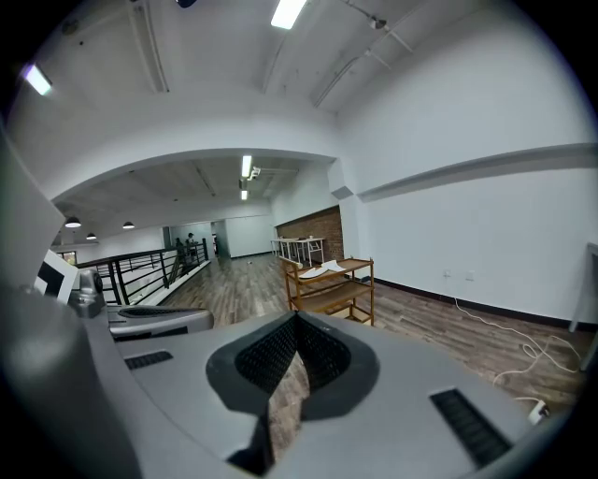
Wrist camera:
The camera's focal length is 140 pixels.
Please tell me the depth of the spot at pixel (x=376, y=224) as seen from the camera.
2.03 m, roughly.

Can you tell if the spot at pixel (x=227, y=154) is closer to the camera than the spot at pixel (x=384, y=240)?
Yes.

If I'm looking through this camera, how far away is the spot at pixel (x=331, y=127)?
Roughly 2.06 m from the viewpoint.

